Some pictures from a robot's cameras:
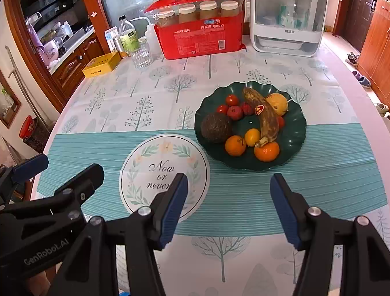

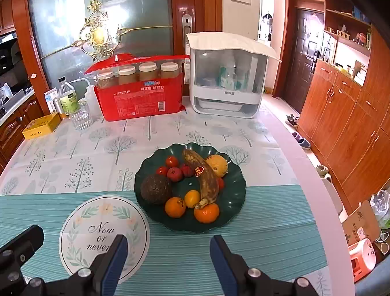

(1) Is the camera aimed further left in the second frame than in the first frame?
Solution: No.
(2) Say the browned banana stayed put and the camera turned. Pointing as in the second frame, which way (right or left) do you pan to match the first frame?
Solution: Left.
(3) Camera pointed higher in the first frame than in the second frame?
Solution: No.
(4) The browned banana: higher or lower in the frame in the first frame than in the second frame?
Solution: Higher.
